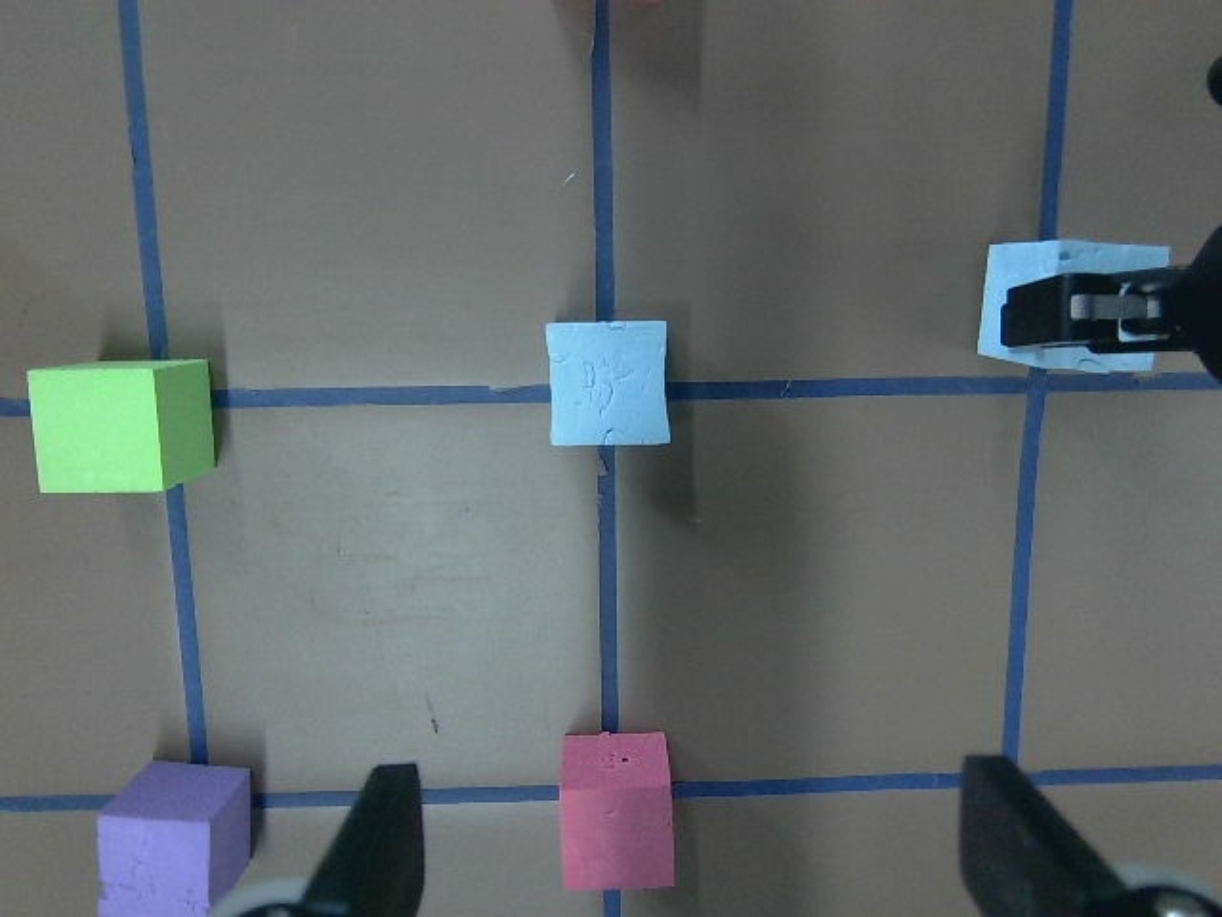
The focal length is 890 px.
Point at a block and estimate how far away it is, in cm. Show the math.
Position in the image: (121, 428)
Endpoints: (117, 361), (126, 492)
Size in pixels = √((126 − 117)² + (492 − 361)²) = 131 px
Real size ≈ 6.4 cm
Depth = focal length × real size ÷ size in pixels = 890 × 6.4 ÷ 131 = 43.5 cm
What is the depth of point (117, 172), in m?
0.46
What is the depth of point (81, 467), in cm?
43.3
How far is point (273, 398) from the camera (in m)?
0.49
